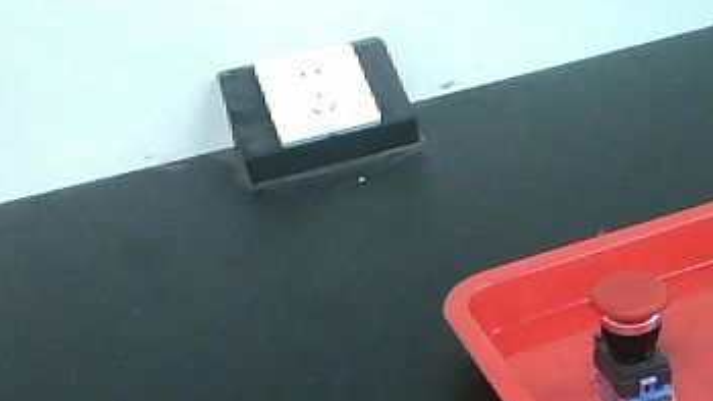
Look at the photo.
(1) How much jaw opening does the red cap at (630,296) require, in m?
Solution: Probably around 0.036 metres.
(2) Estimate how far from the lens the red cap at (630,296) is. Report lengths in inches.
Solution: 19.1 inches or so.
